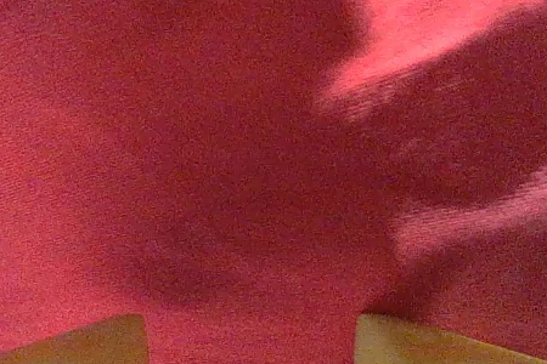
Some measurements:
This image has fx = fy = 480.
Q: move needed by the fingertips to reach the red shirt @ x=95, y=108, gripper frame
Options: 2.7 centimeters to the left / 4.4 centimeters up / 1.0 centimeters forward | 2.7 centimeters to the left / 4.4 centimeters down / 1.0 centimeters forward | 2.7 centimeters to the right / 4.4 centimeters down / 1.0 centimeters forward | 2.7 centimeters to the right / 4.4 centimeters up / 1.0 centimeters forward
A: 2.7 centimeters to the left / 4.4 centimeters up / 1.0 centimeters forward
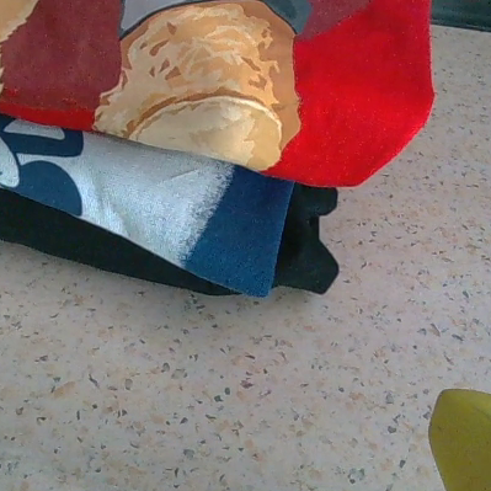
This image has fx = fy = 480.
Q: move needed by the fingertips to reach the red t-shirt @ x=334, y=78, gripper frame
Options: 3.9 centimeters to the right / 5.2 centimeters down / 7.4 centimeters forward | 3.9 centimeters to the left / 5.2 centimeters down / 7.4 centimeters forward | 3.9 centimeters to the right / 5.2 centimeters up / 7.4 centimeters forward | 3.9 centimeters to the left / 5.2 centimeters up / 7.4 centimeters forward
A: 3.9 centimeters to the right / 5.2 centimeters up / 7.4 centimeters forward
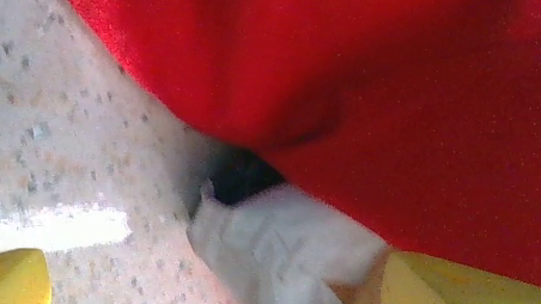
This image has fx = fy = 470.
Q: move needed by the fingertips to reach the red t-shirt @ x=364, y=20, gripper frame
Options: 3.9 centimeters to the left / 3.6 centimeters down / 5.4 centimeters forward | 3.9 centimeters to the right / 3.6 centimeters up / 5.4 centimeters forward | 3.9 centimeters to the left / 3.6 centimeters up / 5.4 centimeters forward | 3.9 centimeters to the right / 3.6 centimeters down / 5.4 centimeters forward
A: 3.9 centimeters to the right / 3.6 centimeters up / 5.4 centimeters forward
